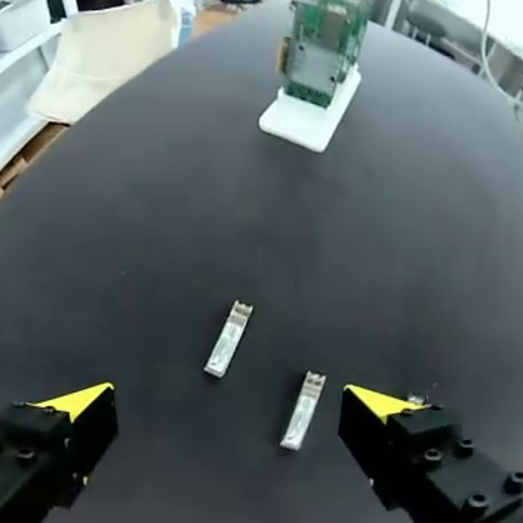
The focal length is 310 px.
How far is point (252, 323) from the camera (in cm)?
22.9
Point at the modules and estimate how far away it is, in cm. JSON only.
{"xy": [227, 338], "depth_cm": 22.1}
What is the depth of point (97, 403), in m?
0.09
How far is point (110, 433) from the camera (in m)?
0.10
